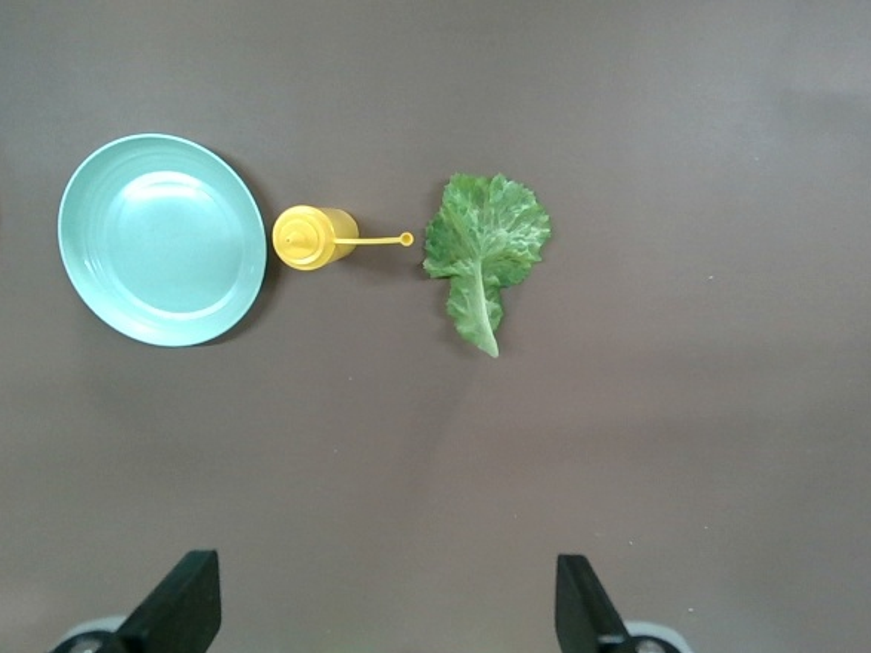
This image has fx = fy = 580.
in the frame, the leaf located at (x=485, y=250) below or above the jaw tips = above
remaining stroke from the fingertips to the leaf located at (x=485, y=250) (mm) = 398
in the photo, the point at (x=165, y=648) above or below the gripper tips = below
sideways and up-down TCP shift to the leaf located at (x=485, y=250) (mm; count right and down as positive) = 67, -118
